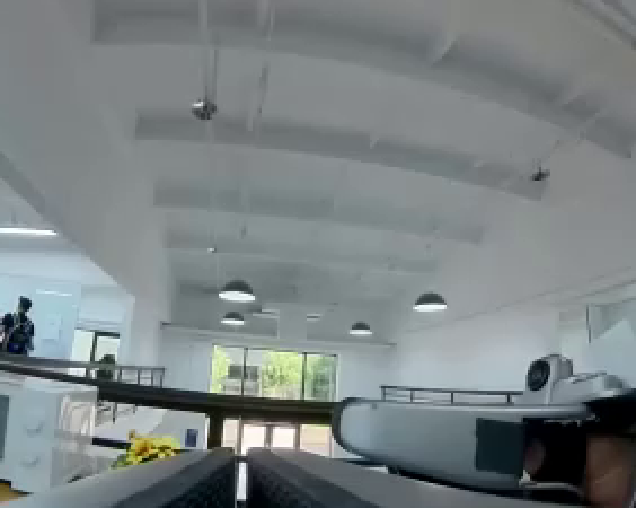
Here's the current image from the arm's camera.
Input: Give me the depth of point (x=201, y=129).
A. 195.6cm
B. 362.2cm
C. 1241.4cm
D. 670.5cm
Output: B. 362.2cm
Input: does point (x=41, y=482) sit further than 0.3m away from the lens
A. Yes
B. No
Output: A. Yes
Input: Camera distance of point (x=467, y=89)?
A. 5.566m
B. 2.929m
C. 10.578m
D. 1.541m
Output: B. 2.929m
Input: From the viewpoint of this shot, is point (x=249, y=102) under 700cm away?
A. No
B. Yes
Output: B. Yes
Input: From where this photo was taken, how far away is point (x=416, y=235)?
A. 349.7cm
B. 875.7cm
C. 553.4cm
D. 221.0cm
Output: C. 553.4cm
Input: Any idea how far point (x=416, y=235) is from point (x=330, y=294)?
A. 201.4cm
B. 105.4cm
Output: A. 201.4cm
